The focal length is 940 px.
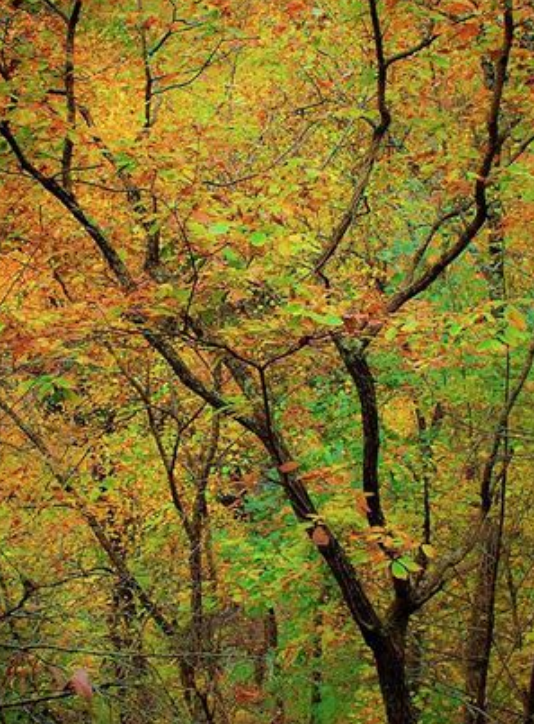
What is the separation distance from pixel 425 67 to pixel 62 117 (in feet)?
11.2

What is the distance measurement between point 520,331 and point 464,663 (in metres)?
4.03

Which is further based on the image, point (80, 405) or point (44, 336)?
point (80, 405)

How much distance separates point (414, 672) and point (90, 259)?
5776 mm

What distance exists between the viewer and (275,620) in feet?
46.0

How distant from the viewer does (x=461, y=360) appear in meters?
9.19

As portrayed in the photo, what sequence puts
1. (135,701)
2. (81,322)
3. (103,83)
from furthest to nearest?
(103,83) > (81,322) > (135,701)

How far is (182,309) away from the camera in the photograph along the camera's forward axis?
5.83 metres

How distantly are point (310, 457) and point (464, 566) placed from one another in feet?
7.31

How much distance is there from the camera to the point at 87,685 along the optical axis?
3.25m

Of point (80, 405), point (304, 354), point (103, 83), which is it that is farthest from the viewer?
point (80, 405)

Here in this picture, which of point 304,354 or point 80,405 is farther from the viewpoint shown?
point 80,405

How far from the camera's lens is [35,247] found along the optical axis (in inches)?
384

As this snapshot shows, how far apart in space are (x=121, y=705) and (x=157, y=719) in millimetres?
302

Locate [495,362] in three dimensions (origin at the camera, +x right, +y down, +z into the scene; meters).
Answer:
(2.35, 0.00, 9.55)

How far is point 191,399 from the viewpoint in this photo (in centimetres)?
1206

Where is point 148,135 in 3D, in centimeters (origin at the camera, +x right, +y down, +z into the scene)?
(-84, -160, 661)

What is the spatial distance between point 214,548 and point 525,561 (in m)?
3.67

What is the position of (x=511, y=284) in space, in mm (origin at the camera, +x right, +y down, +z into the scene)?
(2446, -773, 9294)

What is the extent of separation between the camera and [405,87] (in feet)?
25.7

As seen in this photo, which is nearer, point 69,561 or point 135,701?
point 135,701

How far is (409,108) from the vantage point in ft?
27.4

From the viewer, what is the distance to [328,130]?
36.1ft
